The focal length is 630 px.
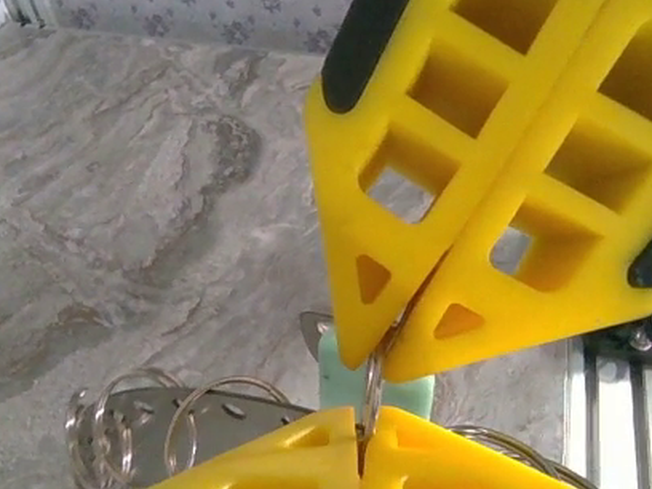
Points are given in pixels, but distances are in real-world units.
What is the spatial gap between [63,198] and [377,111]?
552mm

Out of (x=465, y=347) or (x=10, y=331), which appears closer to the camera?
(x=465, y=347)

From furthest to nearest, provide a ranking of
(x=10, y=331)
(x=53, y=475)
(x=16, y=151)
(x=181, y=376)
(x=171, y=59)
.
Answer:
(x=171, y=59) > (x=16, y=151) > (x=10, y=331) > (x=181, y=376) > (x=53, y=475)

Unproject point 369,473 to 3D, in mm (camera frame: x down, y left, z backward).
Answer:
(26, -5, -72)

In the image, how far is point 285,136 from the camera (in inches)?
24.16

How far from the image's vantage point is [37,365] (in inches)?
17.76

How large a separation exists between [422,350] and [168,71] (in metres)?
0.687

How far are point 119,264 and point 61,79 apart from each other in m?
0.316

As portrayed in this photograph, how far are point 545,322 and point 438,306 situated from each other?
1.4 centimetres

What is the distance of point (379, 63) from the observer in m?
0.075

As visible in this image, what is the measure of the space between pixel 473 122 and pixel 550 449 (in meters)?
0.356

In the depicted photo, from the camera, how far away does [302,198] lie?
550 millimetres

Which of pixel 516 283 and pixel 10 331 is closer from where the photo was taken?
pixel 516 283

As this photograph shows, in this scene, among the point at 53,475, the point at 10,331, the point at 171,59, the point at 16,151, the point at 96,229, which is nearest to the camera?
the point at 53,475

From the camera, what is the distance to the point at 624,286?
7.5 centimetres

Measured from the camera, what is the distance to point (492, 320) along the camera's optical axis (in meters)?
0.080

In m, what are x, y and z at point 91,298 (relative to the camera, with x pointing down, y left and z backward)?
(0.041, 0.180, -0.489)

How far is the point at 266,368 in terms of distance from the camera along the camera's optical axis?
1.436 feet

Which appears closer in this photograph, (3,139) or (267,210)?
(267,210)

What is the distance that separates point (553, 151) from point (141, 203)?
20.60 inches

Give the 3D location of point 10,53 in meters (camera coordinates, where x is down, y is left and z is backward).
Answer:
(-0.233, 0.384, -0.760)

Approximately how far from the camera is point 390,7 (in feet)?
0.239

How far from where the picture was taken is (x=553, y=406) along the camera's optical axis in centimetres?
40.4
